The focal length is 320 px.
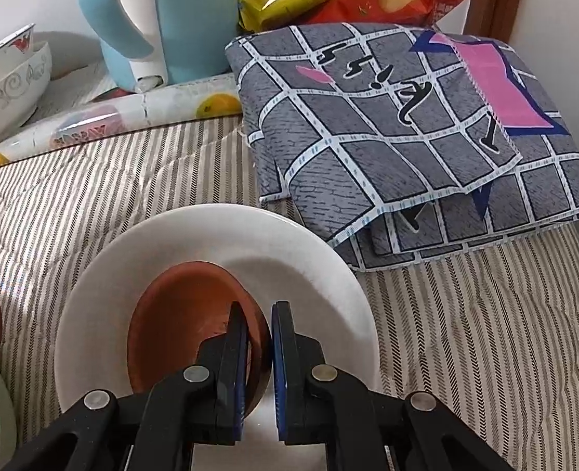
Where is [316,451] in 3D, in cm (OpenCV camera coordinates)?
(1.1, 7.5, 9.3)

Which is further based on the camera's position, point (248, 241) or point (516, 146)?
point (516, 146)

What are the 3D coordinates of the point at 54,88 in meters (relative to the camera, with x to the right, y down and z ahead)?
(-0.307, -0.197, 0.306)

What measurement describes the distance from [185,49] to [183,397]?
0.260 metres

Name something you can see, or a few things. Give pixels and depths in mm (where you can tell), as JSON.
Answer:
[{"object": "reddish-brown round wooden bowl", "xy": [180, 321], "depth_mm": 123}, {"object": "pale green plate", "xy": [3, 416]}]

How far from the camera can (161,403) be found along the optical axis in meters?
0.063

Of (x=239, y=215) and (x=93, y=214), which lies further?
(x=93, y=214)

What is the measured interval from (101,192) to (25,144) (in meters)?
0.120

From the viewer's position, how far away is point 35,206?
0.205 meters

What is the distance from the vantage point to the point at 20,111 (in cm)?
23.2

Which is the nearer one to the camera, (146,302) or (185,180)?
(146,302)

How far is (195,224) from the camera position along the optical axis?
130mm

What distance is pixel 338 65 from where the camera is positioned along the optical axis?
193 mm

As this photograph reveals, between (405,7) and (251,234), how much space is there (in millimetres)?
209

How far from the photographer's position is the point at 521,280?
174mm

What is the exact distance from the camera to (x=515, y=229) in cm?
18.3

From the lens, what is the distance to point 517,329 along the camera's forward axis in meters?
0.157

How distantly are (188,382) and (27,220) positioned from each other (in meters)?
0.231
